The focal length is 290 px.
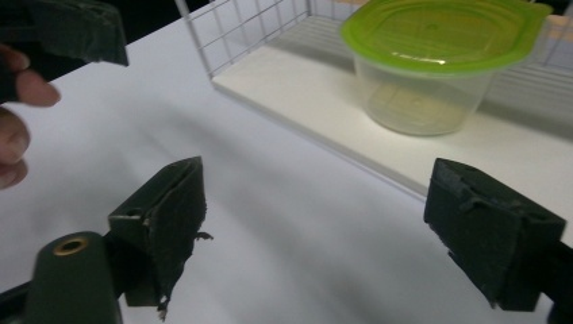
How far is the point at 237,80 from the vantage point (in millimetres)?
284

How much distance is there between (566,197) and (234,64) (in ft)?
0.917

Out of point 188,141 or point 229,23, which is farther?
point 229,23

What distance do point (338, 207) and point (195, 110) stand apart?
175 mm

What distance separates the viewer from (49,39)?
127 millimetres

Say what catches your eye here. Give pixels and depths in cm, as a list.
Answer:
- tub (433, 61): 15.0 cm

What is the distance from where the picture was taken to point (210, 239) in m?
0.187

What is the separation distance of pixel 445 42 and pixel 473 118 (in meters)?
0.061

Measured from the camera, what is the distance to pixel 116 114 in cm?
30.3

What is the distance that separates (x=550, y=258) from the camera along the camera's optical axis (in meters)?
0.059

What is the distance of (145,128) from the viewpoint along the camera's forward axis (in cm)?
27.7

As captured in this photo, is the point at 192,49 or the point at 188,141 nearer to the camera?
the point at 188,141

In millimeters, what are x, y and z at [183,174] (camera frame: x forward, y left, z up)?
(75, 26, -3)

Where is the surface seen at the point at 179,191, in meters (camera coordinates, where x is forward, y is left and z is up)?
(0.070, 0.025, -0.007)

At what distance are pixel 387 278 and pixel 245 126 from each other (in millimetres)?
164

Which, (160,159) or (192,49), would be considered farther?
(192,49)

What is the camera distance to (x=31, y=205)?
0.233 metres

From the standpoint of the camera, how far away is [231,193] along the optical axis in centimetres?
20.9
